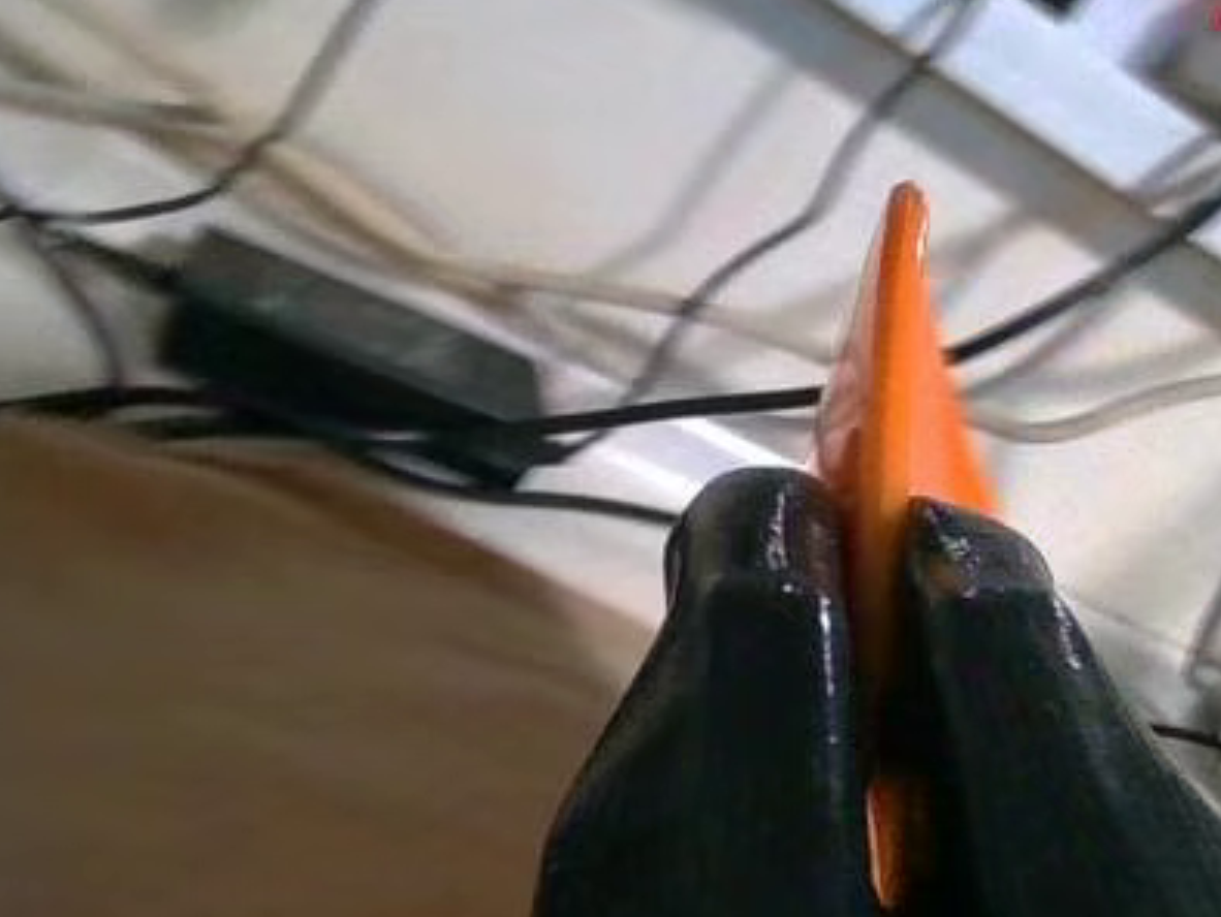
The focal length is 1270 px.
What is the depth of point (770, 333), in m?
0.501
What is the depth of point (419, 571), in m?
0.391
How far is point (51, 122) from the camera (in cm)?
41.9
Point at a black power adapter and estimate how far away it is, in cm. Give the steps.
Position in the image: (280, 336)
Endpoints: (175, 295), (543, 444)
Size in pixels = √((543 − 175)² + (444 − 295)²) = 397 px
Actual size ≈ 13.2 cm
Depth = focal length × actual size ÷ size in pixels = 1270 × 13.2 ÷ 397 = 42.2 cm
